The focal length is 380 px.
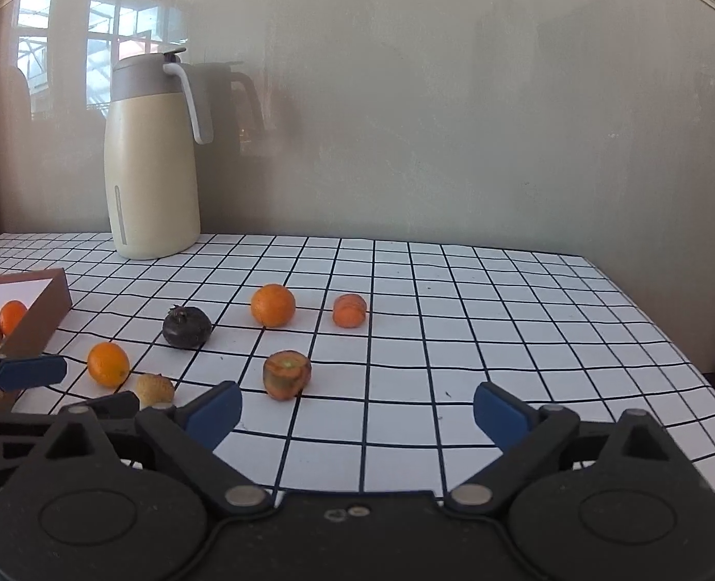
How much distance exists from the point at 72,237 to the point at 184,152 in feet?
1.005

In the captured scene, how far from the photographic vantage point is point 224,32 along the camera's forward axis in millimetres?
451

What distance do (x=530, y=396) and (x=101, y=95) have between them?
74.4 centimetres

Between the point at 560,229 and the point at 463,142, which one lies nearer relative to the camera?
the point at 463,142

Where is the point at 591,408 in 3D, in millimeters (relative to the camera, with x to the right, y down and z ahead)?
(181, 91, 248)

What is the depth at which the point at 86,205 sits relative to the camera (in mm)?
579

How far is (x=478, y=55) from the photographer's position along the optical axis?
17.73 inches

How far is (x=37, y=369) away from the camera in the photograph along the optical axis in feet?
0.487

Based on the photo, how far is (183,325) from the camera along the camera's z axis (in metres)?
0.296

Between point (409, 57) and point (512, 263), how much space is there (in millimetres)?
320

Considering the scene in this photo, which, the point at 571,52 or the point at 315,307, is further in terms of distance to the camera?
the point at 571,52

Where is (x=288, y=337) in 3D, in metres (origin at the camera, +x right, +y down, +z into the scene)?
(-0.060, 0.041, 0.329)

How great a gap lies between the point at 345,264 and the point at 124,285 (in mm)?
274

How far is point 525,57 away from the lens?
0.443m

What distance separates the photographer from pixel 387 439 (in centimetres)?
23.1

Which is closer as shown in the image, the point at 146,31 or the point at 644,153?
the point at 146,31

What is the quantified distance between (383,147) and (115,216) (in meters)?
0.383

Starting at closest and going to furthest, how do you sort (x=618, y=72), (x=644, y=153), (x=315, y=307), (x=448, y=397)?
(x=448, y=397) < (x=315, y=307) < (x=618, y=72) < (x=644, y=153)

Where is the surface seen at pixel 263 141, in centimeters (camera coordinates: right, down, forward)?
(-13.7, -21.9, 52.4)

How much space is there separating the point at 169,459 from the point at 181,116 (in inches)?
18.99

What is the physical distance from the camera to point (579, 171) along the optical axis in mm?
508

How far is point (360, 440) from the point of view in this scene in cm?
22.9

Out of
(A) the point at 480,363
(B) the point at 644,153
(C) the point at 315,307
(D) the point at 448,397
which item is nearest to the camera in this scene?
(D) the point at 448,397
